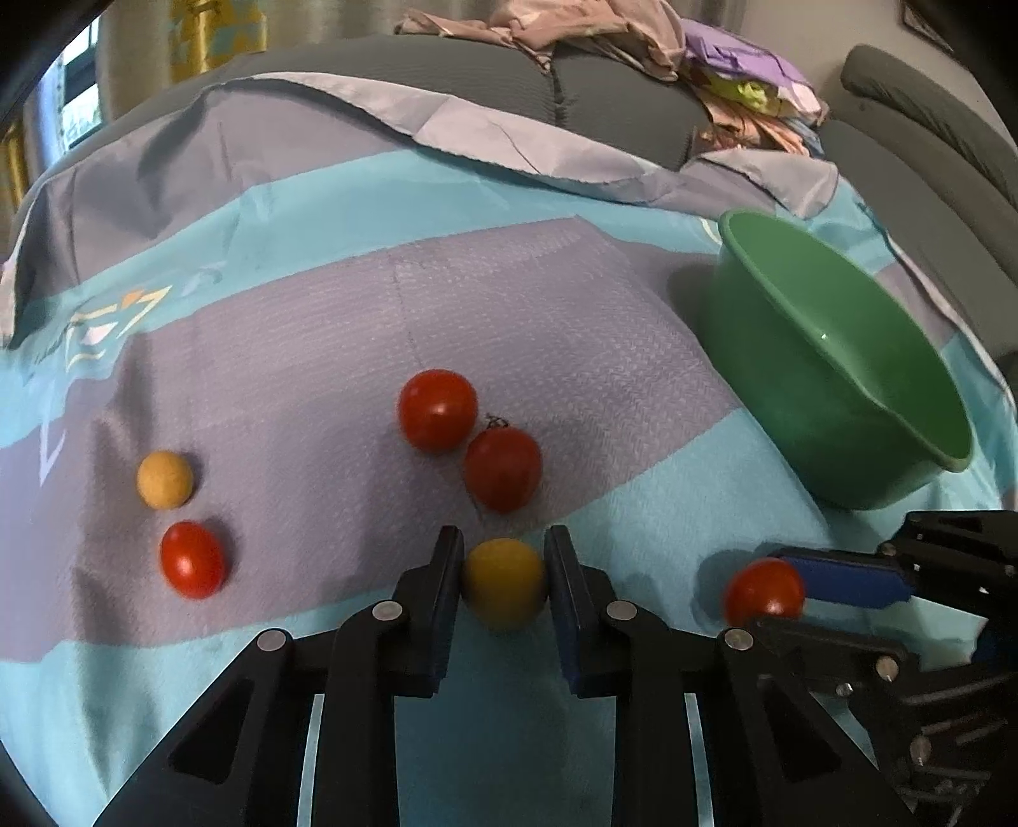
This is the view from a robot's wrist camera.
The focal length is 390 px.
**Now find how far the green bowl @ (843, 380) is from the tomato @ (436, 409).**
0.15 metres

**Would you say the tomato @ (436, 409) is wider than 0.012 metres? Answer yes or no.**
Yes

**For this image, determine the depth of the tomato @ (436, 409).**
0.14 metres

